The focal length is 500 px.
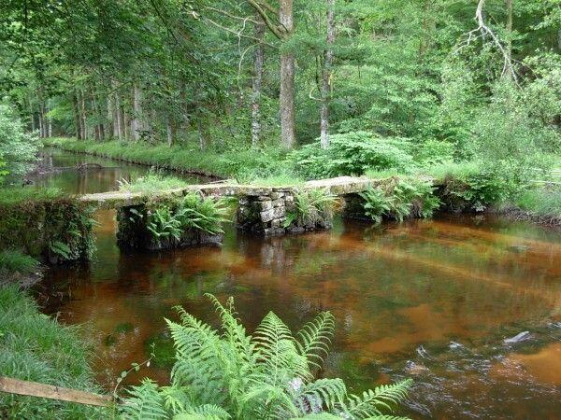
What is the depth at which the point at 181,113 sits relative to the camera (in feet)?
20.9

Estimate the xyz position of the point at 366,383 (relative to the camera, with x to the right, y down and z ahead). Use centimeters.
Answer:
(87, 175, 507)

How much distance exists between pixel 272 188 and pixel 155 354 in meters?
6.71

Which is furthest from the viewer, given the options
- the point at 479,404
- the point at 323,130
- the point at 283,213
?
the point at 323,130

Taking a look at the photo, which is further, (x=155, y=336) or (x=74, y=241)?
(x=74, y=241)

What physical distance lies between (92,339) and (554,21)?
747 inches

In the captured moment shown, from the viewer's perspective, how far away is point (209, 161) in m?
21.6

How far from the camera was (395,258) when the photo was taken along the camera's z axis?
32.9ft

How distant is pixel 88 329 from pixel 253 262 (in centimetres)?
392

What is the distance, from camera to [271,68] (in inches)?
961

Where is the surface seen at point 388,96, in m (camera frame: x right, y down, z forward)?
(3.88, -4.08, 17.98)

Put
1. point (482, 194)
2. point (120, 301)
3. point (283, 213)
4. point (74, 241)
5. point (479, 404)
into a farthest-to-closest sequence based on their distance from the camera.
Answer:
point (482, 194), point (283, 213), point (74, 241), point (120, 301), point (479, 404)

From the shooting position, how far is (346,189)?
42.4 ft

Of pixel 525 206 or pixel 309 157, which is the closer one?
pixel 525 206

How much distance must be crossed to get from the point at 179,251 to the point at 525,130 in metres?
9.33

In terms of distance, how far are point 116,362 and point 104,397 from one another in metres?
2.74

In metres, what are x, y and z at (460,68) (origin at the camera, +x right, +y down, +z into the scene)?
(5.53, -4.35, 15.38)

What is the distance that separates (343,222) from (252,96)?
659 centimetres

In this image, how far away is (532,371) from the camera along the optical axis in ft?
17.8

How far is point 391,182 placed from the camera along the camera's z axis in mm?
13594

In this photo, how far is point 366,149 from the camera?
14.7 m

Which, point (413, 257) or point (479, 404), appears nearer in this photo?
point (479, 404)

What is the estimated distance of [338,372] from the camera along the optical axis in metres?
5.29
